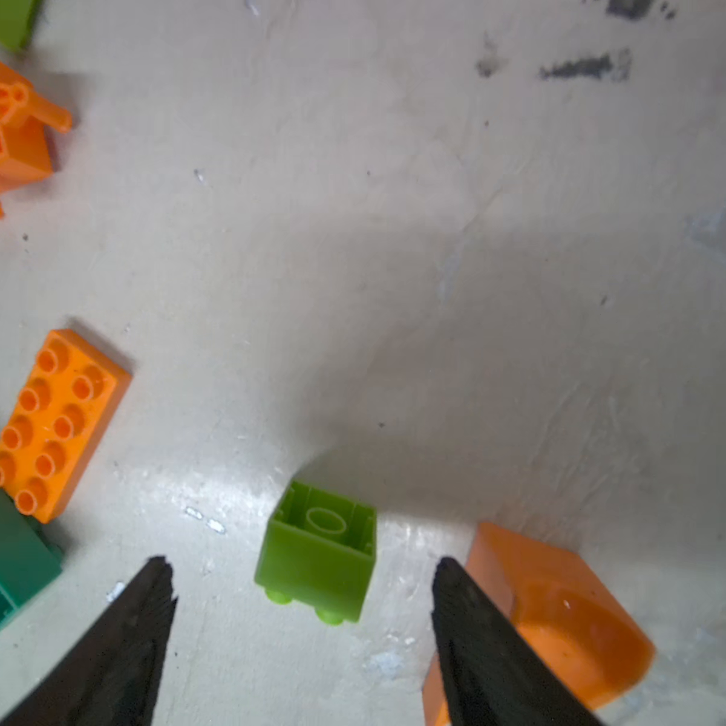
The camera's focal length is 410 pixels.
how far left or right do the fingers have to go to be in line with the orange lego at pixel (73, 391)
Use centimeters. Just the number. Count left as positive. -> +7.8
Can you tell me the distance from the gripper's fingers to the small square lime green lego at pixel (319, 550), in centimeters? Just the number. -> 2.0
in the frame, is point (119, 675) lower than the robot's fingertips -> yes
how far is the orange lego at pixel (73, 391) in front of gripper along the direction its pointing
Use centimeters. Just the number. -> 6.2
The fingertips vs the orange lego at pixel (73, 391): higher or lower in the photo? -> lower
